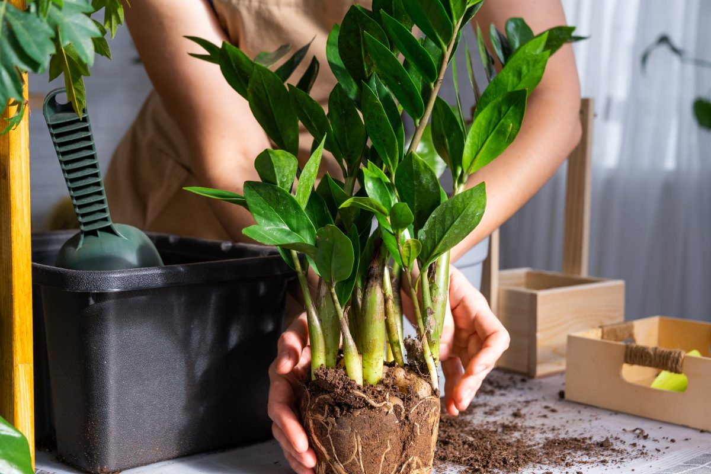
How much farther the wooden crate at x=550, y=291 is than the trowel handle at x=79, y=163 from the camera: four hundred twenty-seven millimetres.
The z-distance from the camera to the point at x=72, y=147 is eight hundred eighty-five millimetres.
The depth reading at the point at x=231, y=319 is nine hundred thirty-five millimetres.
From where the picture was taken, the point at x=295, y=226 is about eight hundred ten millimetres away.
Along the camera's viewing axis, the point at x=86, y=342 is eight hundred sixty-six millimetres out.
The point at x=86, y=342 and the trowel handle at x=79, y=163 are one hundred fifty-two millimetres apart.
